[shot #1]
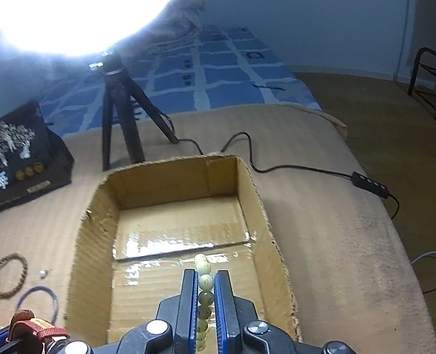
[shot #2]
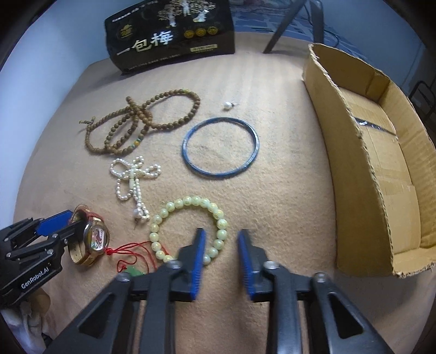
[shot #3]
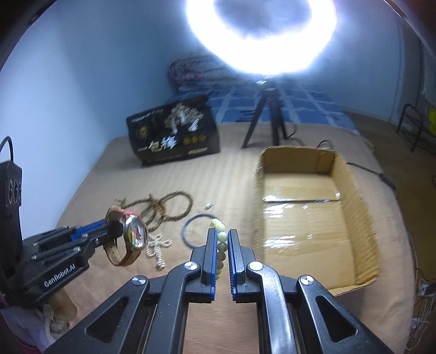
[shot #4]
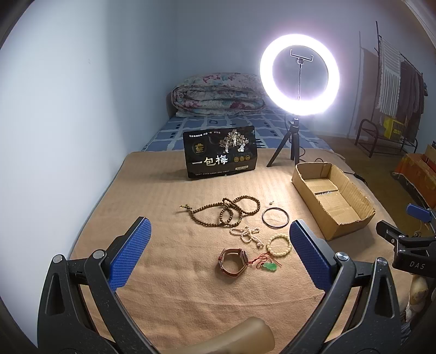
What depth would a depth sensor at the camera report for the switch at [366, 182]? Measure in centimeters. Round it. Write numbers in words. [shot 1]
thirty-four centimetres

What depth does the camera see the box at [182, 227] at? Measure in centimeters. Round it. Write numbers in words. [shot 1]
thirty centimetres

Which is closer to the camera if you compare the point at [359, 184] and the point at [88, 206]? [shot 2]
the point at [359, 184]

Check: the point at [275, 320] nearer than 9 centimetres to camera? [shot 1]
no

